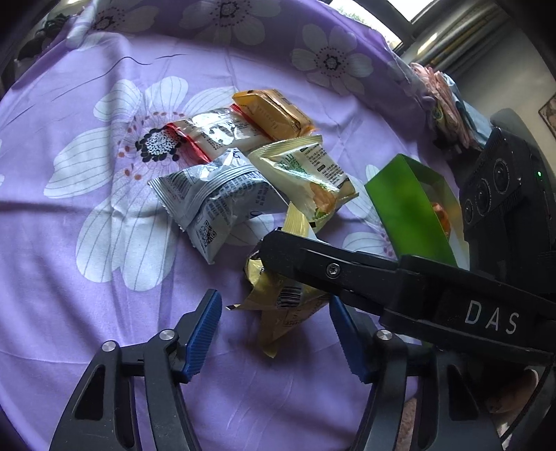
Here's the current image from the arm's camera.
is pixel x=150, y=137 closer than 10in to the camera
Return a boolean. True
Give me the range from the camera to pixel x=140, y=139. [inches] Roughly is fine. 6in
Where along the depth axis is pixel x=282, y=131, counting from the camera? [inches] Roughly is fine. 8in
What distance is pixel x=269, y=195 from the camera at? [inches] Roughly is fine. 6in
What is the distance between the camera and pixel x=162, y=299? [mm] 112mm
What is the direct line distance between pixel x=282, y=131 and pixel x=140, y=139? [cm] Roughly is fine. 14cm
